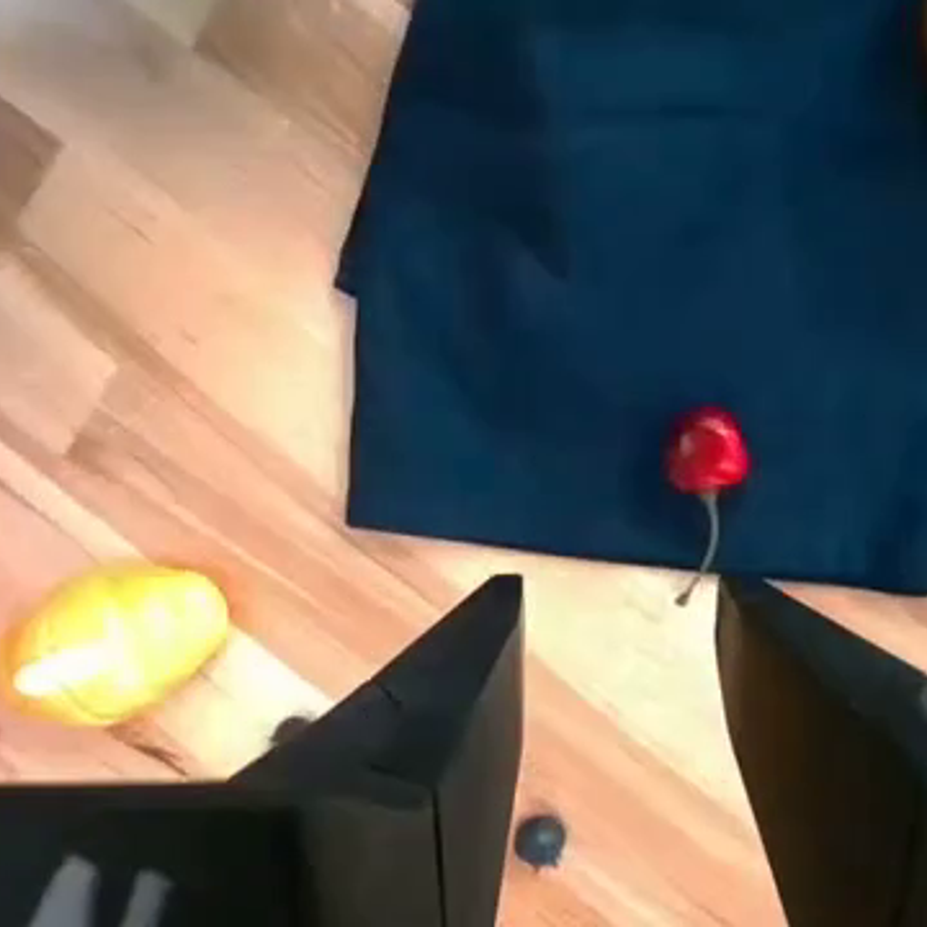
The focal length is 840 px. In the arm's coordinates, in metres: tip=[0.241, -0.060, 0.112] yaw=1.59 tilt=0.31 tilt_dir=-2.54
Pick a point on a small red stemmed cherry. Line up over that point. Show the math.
Small red stemmed cherry: at (709, 462)
Going straight down, the gripper lands at: (668, 488)
Error right in the picture ≈ 0.010 m
Error up in the picture ≈ 0.009 m
Picture right, in the arm's axes = (cos(yaw), sin(yaw)) = (cos(1.59), sin(1.59)) = (-0.019, 1.000)
Picture up, in the arm's axes = (-sin(yaw), cos(yaw)) = (-1.000, -0.019)
Move = error right × picture right + error up × picture up = 0.010 × (-0.019, 1.000) + 0.009 × (-1.000, -0.019) = (-0.009, 0.010) m
Goal = tip + move = (0.241, -0.060) + (-0.009, 0.010) = (0.232, -0.050) m
Length of the move = √((-0.009)² + 0.010²) = 0.013 m
Lined up to begin with (within 0.02 m)? 0.013 < 0.02, so yes
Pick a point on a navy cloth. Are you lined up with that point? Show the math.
Navy cloth: at (681, 222)
Going straight down, the gripper lands at: (668, 488)
Error right in the picture ≈ 0.002 m
Error up in the picture ≈ 0.069 m
Picture right, in the arm's axes = (cos(yaw), sin(yaw)) = (cos(1.59), sin(1.59)) = (-0.019, 1.000)
Picture up, in the arm's axes = (-sin(yaw), cos(yaw)) = (-1.000, -0.019)
Move = error right × picture right + error up × picture up = 0.002 × (-0.019, 1.000) + 0.069 × (-1.000, -0.019) = (-0.069, 0.001) m
Goal = tip + move = (0.241, -0.060) + (-0.069, 0.001) = (0.172, -0.059) m
Length of the move = √((-0.069)² + 0.001²) = 0.069 m
Lined up (within 0.02 m)? 0.069 ≥ 0.02, so no
